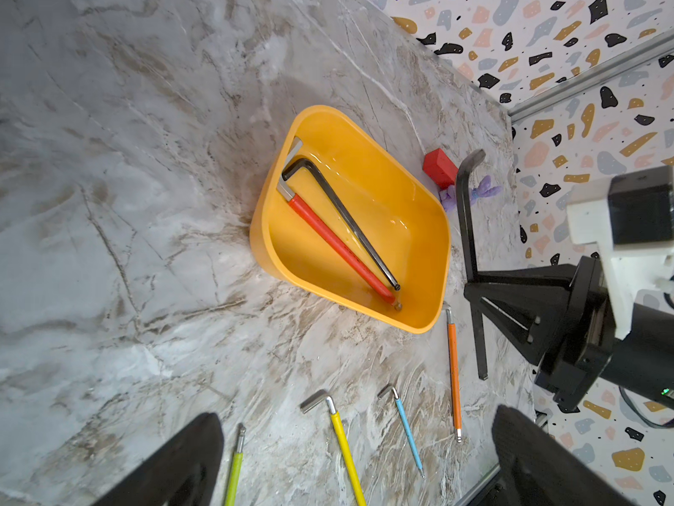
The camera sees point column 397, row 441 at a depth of 364 millimetres.
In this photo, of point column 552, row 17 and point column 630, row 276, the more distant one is point column 552, row 17.
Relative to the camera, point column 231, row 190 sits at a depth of 277 millimetres.
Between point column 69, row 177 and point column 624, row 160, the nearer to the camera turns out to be point column 69, row 177.
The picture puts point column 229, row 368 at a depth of 259 millimetres.
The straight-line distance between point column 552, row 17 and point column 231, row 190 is 600 millimetres.
